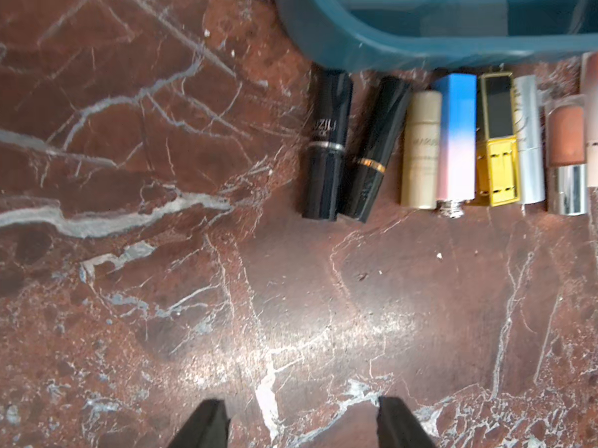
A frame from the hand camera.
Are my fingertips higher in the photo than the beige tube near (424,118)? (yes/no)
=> no
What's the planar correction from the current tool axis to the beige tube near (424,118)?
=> right by 2.8 in and up by 2.1 in
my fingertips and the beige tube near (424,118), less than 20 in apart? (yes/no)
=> yes
